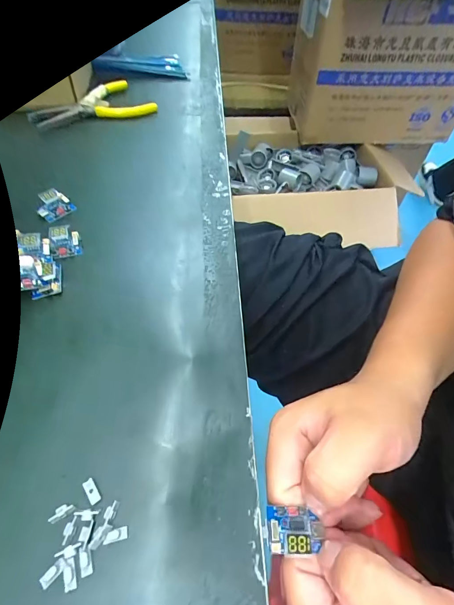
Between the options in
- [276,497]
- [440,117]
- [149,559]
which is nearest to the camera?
[149,559]

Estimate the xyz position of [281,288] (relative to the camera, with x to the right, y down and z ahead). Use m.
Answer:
(0.055, -0.015, 0.331)

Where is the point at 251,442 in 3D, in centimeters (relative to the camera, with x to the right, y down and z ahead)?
(1.4, 8.0, 18.6)

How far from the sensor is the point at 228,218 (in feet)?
1.00

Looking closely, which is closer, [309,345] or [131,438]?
[131,438]

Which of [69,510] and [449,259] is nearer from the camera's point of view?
[69,510]

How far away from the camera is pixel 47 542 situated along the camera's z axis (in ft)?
0.51

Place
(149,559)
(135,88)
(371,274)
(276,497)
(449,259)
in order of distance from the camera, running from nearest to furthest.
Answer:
(149,559) → (276,497) → (449,259) → (371,274) → (135,88)

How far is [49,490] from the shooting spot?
6.76 inches

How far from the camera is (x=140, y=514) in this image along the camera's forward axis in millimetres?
165

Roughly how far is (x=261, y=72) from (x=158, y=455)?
68.23 inches

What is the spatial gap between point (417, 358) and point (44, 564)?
0.24 meters

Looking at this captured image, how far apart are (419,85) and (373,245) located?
502 millimetres

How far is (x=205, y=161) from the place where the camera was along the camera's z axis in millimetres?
366

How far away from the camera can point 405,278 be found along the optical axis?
1.070ft

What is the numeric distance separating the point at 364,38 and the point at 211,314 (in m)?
0.97

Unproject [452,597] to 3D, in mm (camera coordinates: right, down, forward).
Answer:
(94, 122, 137)

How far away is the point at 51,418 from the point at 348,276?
29.4cm

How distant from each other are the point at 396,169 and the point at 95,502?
1.35 metres

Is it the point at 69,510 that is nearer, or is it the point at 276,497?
the point at 69,510

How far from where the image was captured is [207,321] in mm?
233

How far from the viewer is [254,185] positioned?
0.98 meters

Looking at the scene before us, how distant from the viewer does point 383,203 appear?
1023 millimetres
